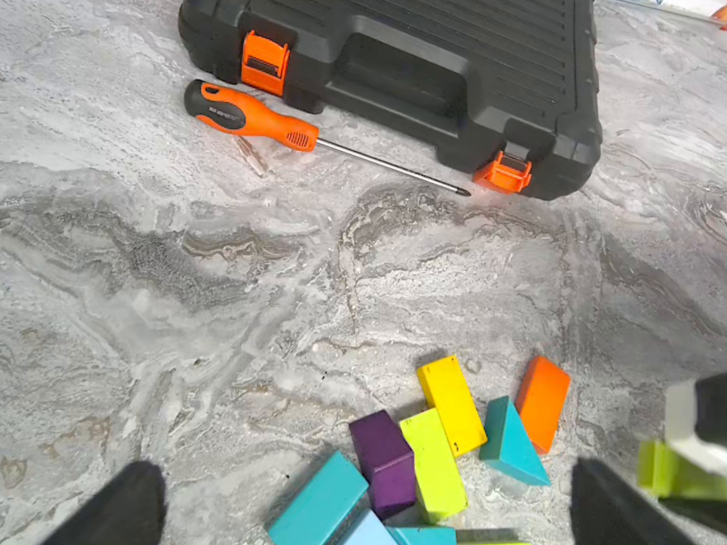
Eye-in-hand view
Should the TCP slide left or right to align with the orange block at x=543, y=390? Right.
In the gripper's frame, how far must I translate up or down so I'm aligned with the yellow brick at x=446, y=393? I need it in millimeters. Move the gripper 167 millimeters down.
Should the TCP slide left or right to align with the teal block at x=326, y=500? Left.
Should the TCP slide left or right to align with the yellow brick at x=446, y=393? Right.
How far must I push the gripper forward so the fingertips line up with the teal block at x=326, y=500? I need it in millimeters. Estimated 123 millimeters.
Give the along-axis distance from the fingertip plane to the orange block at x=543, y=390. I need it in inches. Looks like 8.0 inches.
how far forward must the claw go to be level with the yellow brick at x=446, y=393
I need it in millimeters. 188 millimeters ahead.
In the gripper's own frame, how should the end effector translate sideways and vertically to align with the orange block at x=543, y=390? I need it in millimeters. Move 134 millimeters right and 180 millimeters down.
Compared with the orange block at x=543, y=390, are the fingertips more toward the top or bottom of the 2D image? The fingertips are nearer the bottom of the 2D image than the orange block at x=543, y=390.
